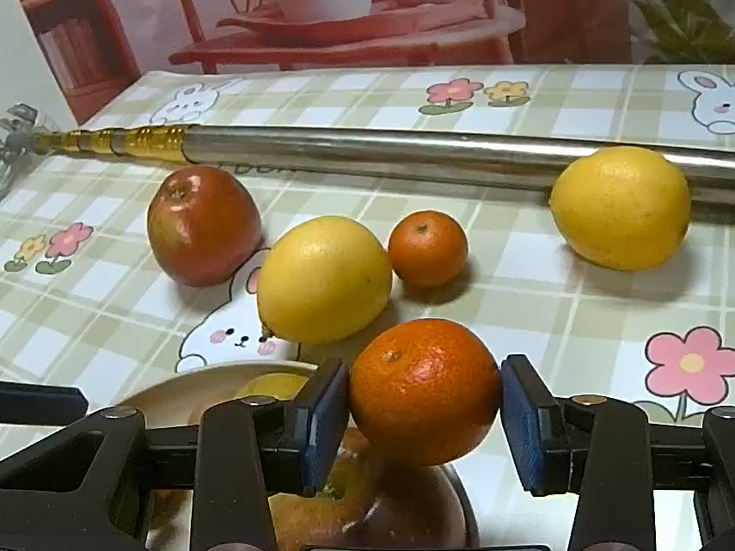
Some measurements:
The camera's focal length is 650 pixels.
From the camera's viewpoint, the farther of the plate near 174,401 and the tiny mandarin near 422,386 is the plate.
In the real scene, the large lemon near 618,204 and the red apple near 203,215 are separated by 0.20 m, point to point.
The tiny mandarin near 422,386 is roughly 0.03 m across.
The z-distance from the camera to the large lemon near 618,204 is 0.26 m.
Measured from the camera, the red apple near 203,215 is 0.32 m away.
